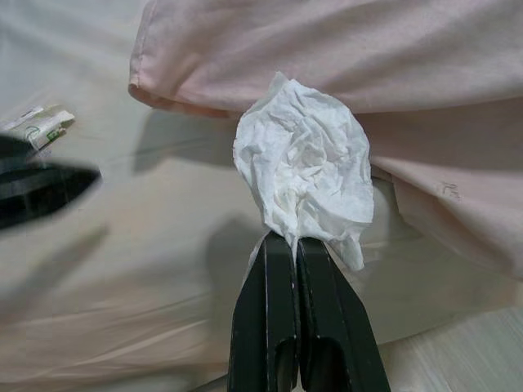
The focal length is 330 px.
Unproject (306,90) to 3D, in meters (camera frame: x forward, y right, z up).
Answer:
(0.121, 0.016, 0.039)

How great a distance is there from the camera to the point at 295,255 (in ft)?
0.303

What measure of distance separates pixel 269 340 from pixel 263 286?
0.015m

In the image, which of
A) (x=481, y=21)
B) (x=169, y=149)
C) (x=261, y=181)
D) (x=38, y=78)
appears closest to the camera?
(x=261, y=181)

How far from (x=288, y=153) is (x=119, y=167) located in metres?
0.166

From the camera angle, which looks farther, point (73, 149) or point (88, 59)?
point (88, 59)

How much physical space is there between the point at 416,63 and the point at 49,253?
0.765 feet

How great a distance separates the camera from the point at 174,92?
0.597ft

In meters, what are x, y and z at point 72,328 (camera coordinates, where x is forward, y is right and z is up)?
(0.202, -0.116, -0.081)

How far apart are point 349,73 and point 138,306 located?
179 mm

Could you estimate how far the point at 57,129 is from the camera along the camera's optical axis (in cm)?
27.1

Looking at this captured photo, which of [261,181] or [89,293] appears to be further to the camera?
[89,293]

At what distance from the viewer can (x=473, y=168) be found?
168 mm

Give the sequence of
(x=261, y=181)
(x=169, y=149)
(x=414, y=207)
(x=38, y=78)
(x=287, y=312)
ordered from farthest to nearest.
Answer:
(x=38, y=78) > (x=169, y=149) > (x=414, y=207) > (x=261, y=181) > (x=287, y=312)

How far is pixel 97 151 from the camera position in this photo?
0.814 feet

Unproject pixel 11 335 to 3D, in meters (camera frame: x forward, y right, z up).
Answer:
(0.199, -0.151, -0.084)

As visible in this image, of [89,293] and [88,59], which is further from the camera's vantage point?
[88,59]

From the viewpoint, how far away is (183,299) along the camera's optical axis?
20.6 cm

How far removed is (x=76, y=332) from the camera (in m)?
0.203

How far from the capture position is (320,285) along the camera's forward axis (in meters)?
0.077

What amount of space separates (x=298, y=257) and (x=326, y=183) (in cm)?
3.0

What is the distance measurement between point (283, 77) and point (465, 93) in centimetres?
8.8

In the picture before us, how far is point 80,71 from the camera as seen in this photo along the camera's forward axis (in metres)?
0.323
